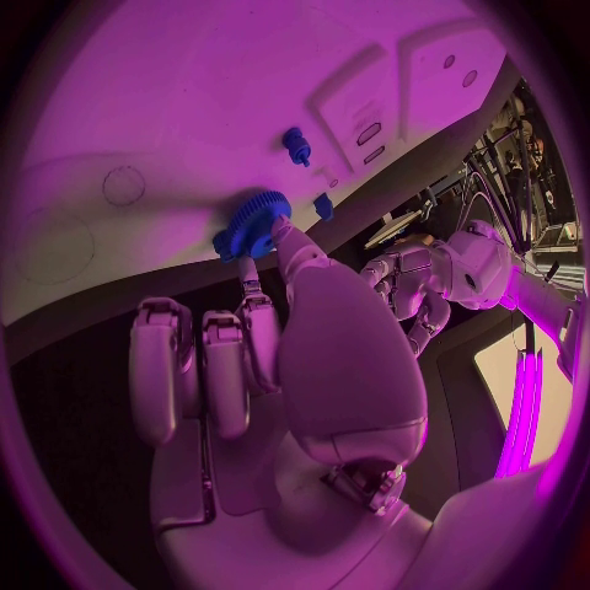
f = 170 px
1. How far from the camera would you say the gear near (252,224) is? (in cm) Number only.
12.7
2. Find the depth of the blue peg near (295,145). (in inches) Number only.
3.4
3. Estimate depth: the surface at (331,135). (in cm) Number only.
10.2
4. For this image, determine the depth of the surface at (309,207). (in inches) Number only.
7.8
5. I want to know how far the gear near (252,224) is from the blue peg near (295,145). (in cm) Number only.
5.9
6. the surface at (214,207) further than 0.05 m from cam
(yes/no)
Yes.
